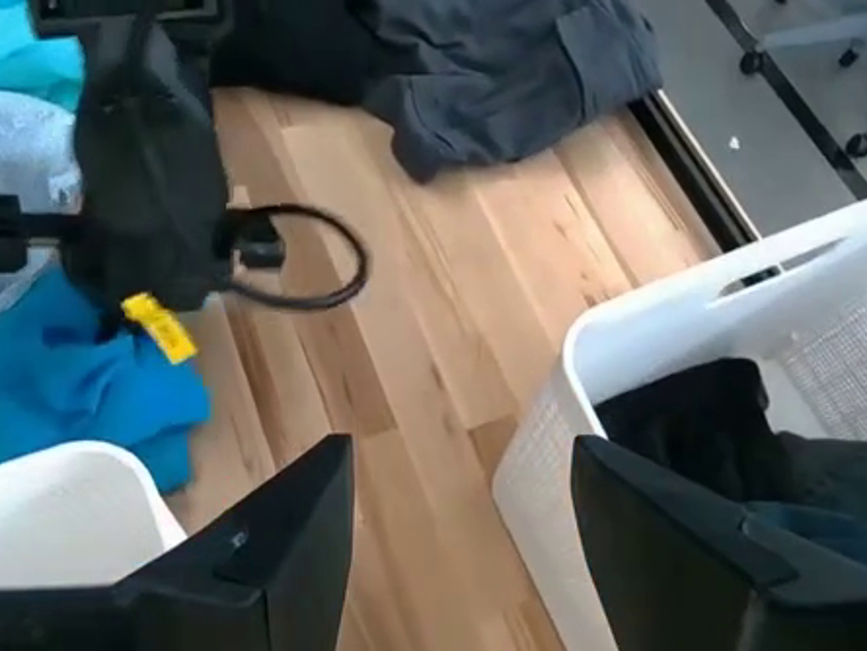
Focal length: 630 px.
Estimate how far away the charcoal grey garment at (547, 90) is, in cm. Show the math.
Actual size ≈ 23.9 cm
Edges: (369, 90), (651, 90)
Size in the image = 651 - 369 = 282 px
Depth = focal length × actual size / size in the image = 630 × 23.9 / 282 = 53.4 cm
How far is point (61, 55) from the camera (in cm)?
43.4
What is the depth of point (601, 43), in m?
0.52
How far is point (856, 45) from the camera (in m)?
2.15
